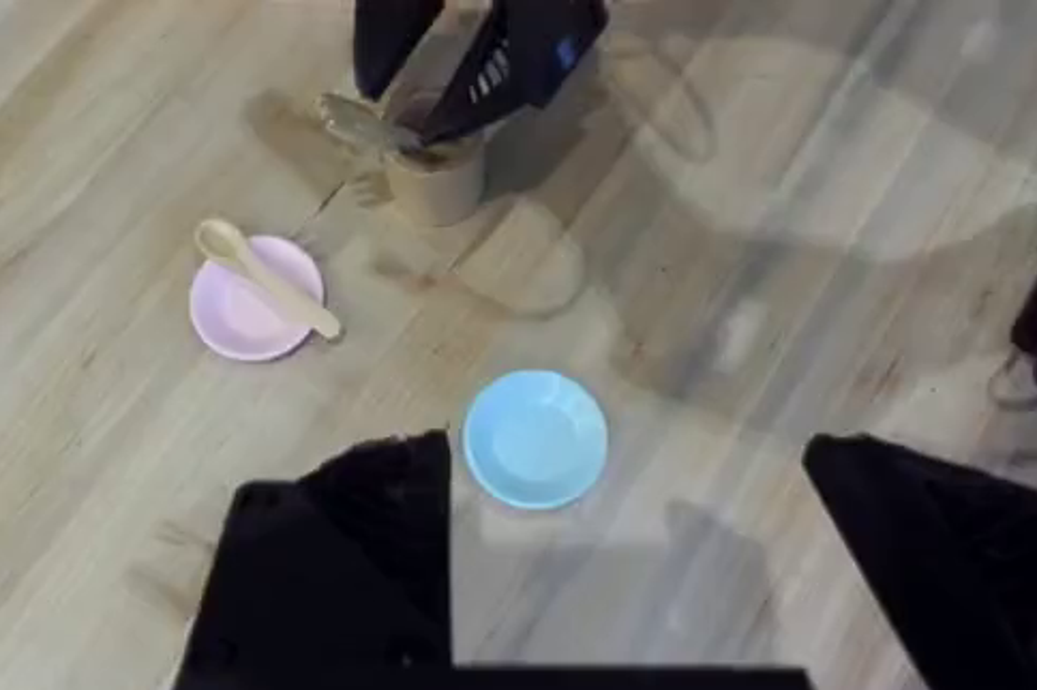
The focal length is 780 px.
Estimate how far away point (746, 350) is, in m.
0.450
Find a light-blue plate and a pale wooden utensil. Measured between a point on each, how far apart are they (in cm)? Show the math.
Light-blue plate: at (536, 421), depth ≈ 43.9 cm
Pale wooden utensil: at (223, 243), depth ≈ 46.7 cm
Offset across the image ≈ 21.2 cm
Depth offset = 46.7 - 43.9 = 2.8 cm
Straight-line distance = √(offset across the image² + depth offset²) = √(21.2² + 2.8²) = 21.4 cm
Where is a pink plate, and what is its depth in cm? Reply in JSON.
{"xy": [247, 333], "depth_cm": 46.2}
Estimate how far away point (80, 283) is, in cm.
48.1
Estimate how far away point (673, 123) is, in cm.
49.2
